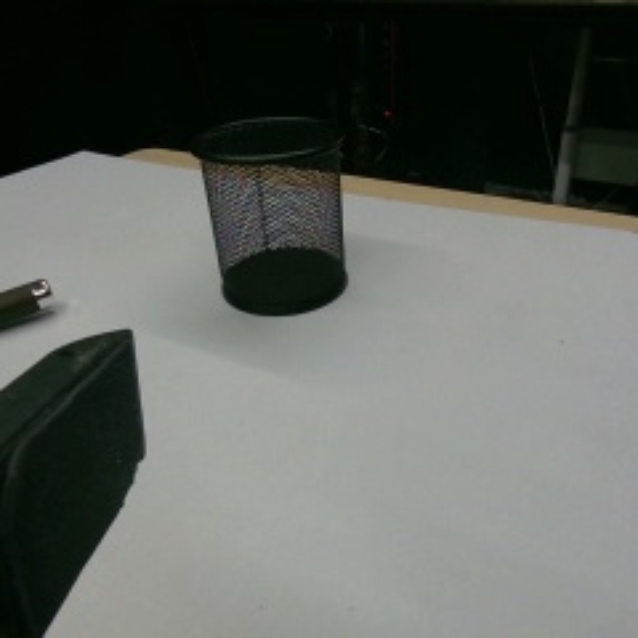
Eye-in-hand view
What length does the cup at pixel x=267, y=155 have? Round it.
13cm
Compared to 4.9cm, is the cup at pixel x=267, y=155 wider?
yep
